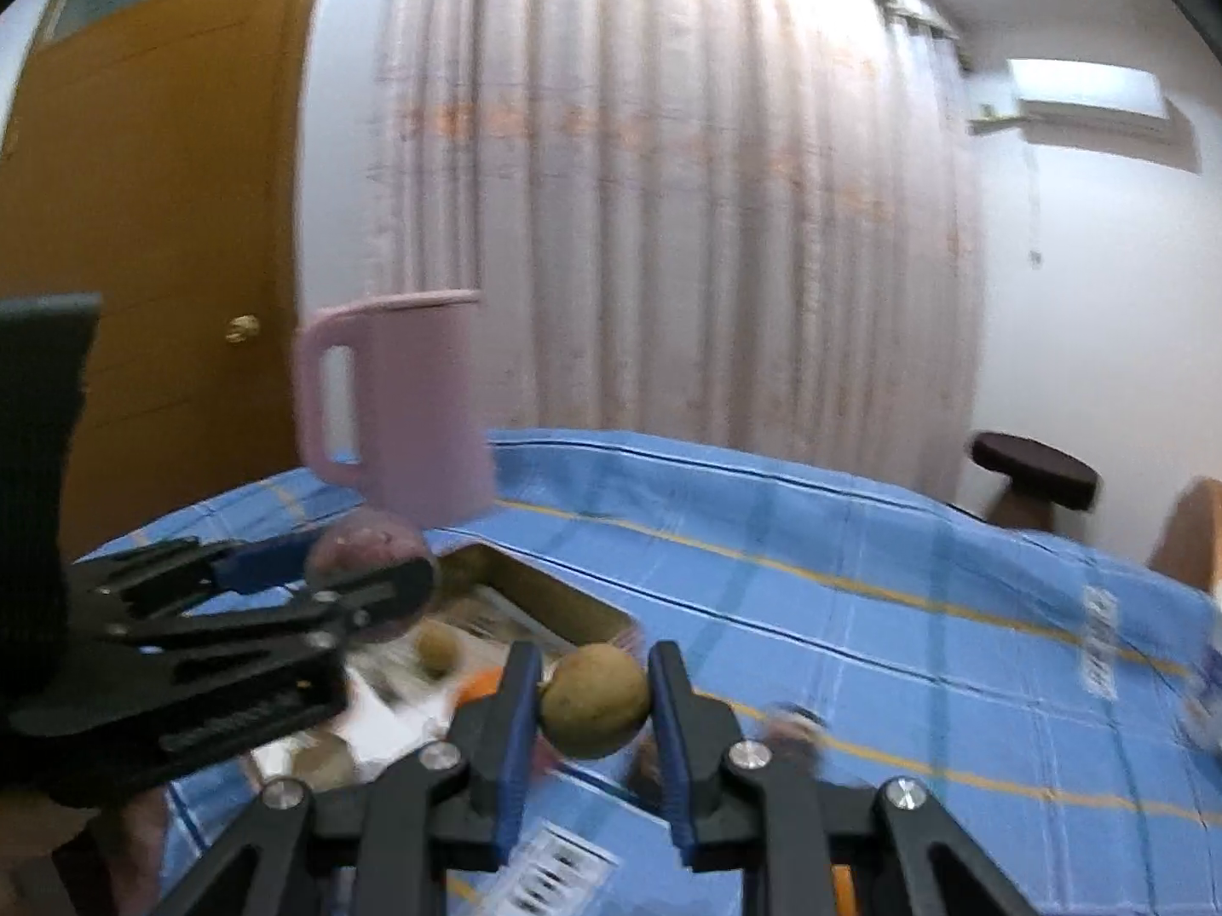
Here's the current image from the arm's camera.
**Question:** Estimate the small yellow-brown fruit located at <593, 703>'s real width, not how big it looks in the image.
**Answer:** 25 millimeters

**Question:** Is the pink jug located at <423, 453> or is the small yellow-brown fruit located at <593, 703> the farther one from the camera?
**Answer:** the pink jug

